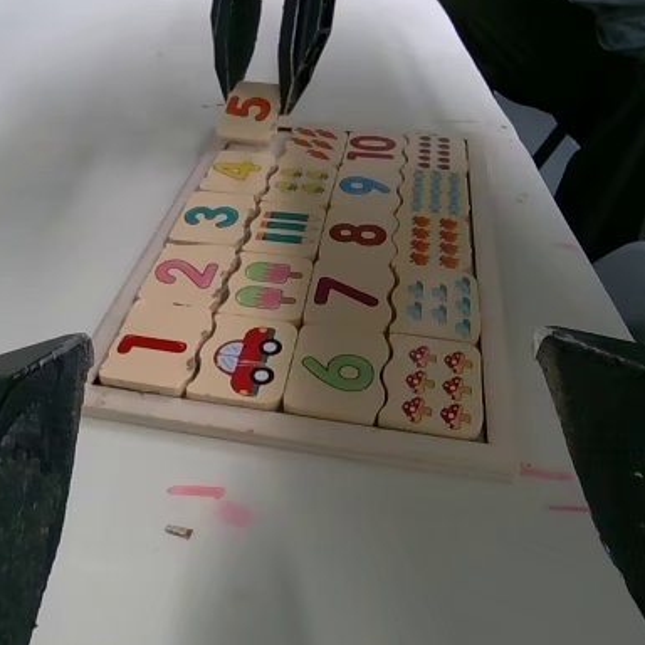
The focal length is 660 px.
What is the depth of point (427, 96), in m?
0.37
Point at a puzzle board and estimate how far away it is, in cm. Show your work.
Pixel: (308, 306)
Endpoints: (147, 247), (499, 303)
Span in pixels = √((499 − 147)² + (303 − 247)²) = 356 px
Real span ≈ 12.8 cm
Depth = focal length × real span / span in pixels = 660 × 12.8 / 356 = 23.7 cm
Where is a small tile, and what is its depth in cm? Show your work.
Pixel: (244, 361)
Endpoints: (201, 354), (287, 368)
Span in pixels = √((287 − 201)² + (368 − 354)²) = 87 px
Real span ≈ 2.7 cm
Depth = focal length × real span / span in pixels = 660 × 2.7 / 87 = 20.5 cm
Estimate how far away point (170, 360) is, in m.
0.20
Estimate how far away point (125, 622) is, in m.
0.14
